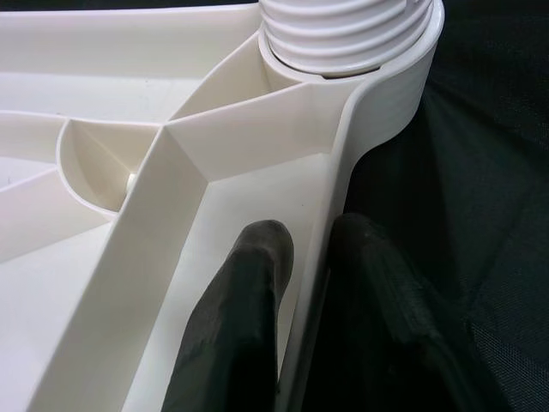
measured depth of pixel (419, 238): 10.7cm
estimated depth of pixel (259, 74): 14.3cm
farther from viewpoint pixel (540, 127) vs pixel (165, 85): pixel (165, 85)
